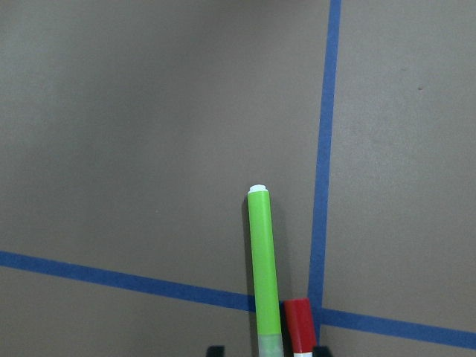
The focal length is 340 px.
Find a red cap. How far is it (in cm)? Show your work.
Pixel: (300, 323)
Opposite edges: (287, 328), (312, 323)
Size in pixels = sqrt((312 - 287)**2 + (328 - 323)**2) = 25 px
Real size ~ 1.6 cm
Depth = focal length * real size / size in pixels = 340 * 1.6 / 25 = 21.8 cm
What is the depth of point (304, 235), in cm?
24.4
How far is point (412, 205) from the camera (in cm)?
24.9
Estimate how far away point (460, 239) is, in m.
0.240
